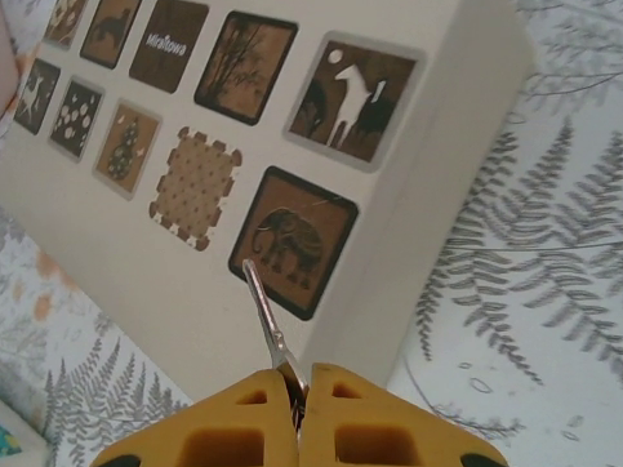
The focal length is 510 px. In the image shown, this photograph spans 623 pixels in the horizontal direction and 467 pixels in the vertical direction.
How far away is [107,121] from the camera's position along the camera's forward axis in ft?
0.759

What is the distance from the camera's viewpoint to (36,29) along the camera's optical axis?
0.481 meters

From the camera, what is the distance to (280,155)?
168 millimetres

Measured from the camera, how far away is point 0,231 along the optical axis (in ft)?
1.496

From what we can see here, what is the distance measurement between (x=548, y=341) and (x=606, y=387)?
23 mm

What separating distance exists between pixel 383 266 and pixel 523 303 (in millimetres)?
66

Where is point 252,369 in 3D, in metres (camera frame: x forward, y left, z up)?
(0.163, 0.019, -0.043)

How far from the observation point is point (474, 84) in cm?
17.3

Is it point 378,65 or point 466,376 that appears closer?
point 378,65

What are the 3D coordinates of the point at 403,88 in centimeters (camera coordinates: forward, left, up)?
(14.6, -2.6, 4.2)

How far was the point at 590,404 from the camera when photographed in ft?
0.601

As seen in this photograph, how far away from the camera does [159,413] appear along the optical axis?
0.997 feet

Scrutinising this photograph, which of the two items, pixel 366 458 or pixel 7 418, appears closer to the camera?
pixel 366 458

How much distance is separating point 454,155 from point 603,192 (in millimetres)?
58

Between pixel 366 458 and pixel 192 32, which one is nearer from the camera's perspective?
pixel 366 458

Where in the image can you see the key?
[268,320]

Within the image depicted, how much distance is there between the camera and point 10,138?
0.289 meters

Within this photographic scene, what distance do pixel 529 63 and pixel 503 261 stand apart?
8.1 centimetres
